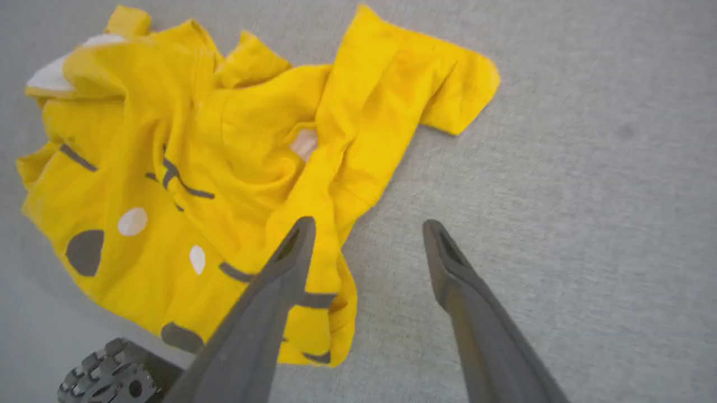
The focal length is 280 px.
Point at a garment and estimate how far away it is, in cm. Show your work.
Position in the image: (210, 146)
Opposite edges: (67, 55), (357, 218)
Size in pixels = sqrt((357 - 67)^2 + (218 - 55)^2) = 333 px
Physical size ≈ 18.4 cm
Depth = focal length * physical size / size in pixels = 280 * 18.4 / 333 = 15.5 cm
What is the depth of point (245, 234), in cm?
14.7
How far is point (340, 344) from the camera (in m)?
0.148
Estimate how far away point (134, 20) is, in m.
0.206
